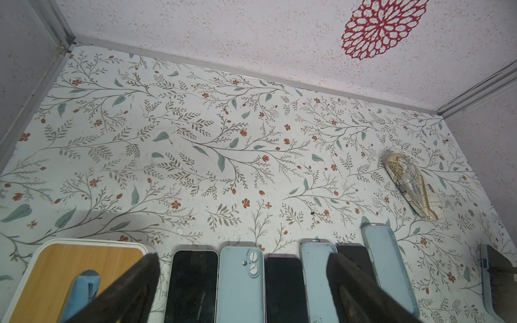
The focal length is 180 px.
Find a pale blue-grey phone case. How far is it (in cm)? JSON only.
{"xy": [239, 303], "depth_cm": 27.4}
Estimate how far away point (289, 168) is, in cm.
39.1
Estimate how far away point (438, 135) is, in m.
0.559
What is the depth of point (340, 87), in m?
0.558
